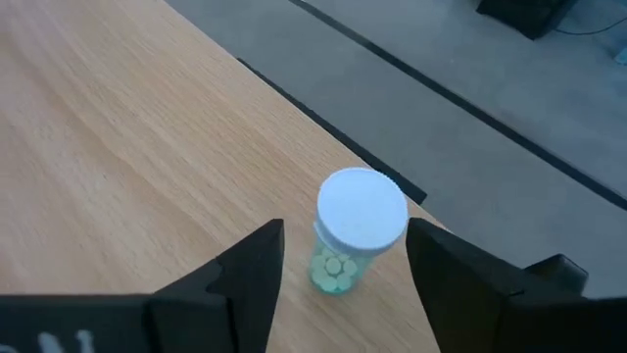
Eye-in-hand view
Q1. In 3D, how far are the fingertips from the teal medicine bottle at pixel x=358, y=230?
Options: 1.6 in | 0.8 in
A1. 0.8 in

